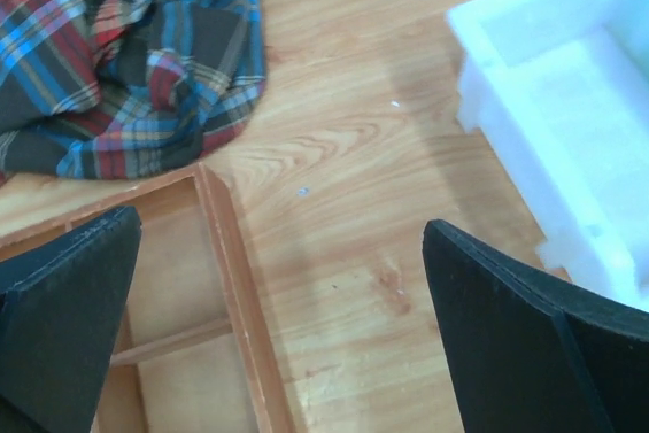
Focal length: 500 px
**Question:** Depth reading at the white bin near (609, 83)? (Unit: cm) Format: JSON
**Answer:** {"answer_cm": 30}

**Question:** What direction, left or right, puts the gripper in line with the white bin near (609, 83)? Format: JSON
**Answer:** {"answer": "right"}

